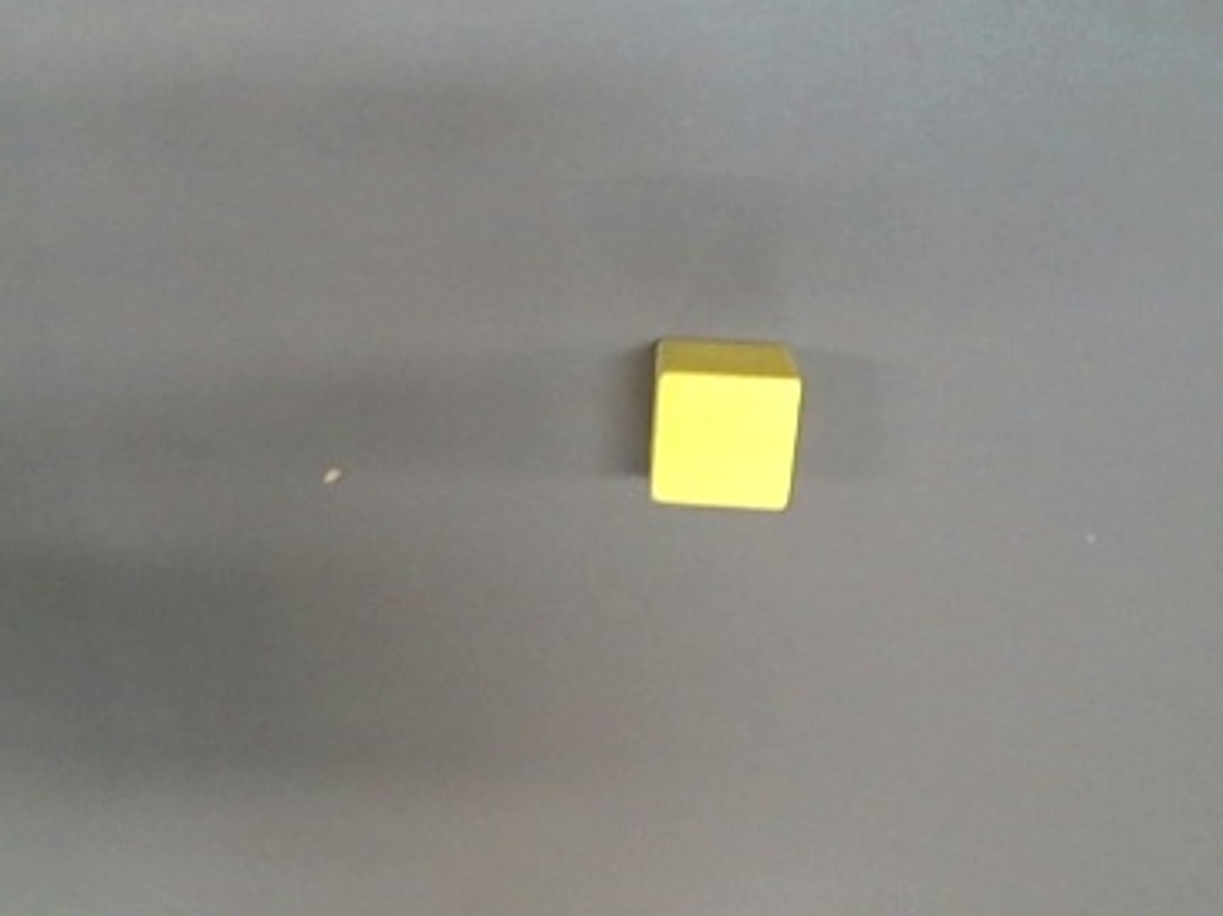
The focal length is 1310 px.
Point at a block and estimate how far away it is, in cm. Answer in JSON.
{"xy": [728, 424], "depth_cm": 46.9}
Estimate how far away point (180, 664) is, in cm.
56.9
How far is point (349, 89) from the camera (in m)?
0.478
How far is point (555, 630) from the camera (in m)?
0.551
